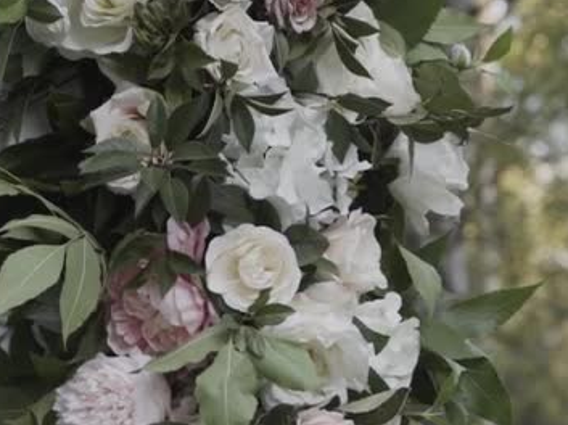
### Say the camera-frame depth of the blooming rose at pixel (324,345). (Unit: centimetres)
Around 146.5 cm

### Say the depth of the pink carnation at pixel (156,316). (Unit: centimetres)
Around 146.3 cm

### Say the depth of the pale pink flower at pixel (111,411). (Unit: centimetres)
Around 141.7 cm

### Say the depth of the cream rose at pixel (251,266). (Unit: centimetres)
Around 145.3 cm

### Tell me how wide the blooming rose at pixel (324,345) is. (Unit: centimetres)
Around 9.3 cm

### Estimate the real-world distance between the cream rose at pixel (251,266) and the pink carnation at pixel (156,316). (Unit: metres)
Around 0.085 m

